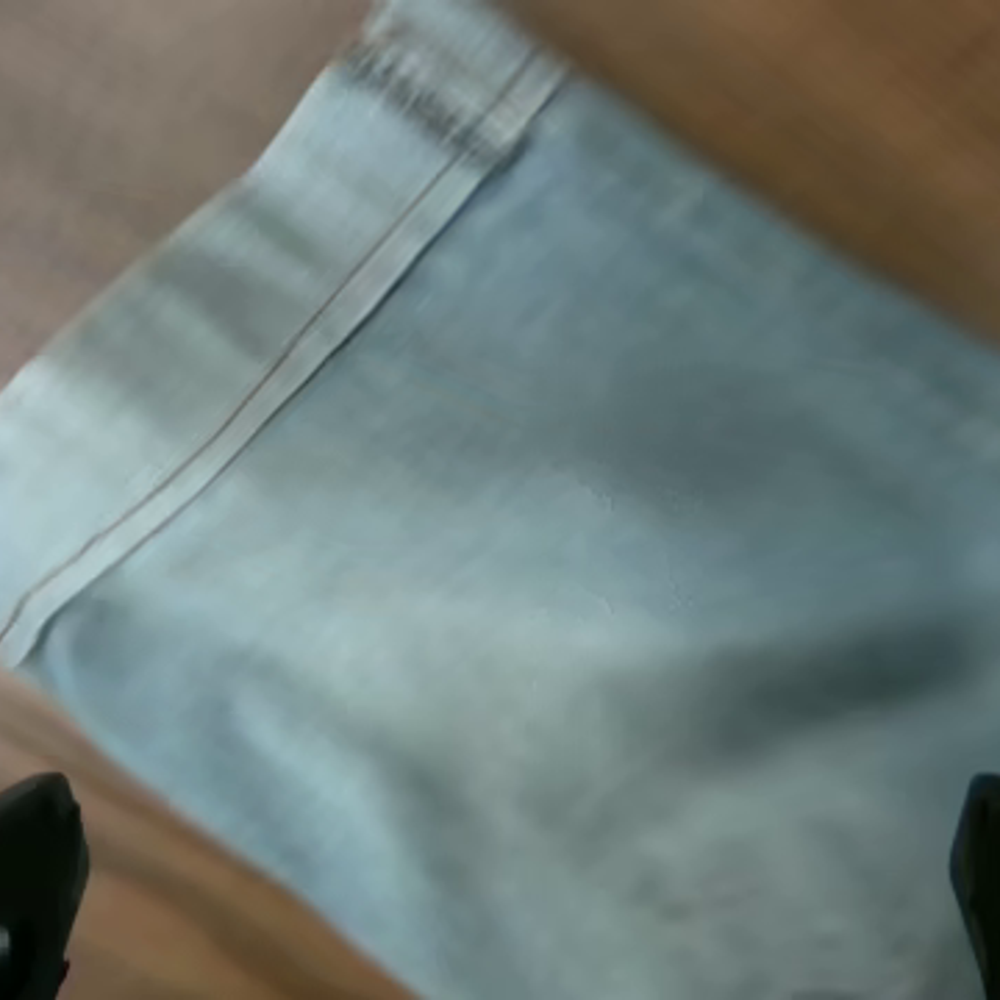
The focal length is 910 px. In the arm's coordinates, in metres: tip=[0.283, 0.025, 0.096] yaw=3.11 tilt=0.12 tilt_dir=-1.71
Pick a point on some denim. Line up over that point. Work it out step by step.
Denim: pixel (515, 529)
Where the gripper would land: (516, 489)
Error right in the picture ≈ -0.001 m
Error up in the picture ≈ -0.009 m
Picture right, in the arm's axes = (cos(yaw), sin(yaw)) = (cos(3.11), sin(3.11)) = (-1.000, 0.032)
Picture up, in the arm's axes = (-sin(yaw), cos(yaw)) = (-0.032, -1.000)
Move = error right × picture right + error up × picture up = -0.001 × (-1.000, 0.032) + (-0.009) × (-0.032, -1.000) = (0.001, 0.009) m
New position = tip + move = (0.283, 0.025) + (0.001, 0.009) = (0.284, 0.034) m
Length of the move = √(0.001² + 0.009²) = 0.009 m
Lined up to begin with (within 0.02 m)? 0.009 < 0.02, so yes
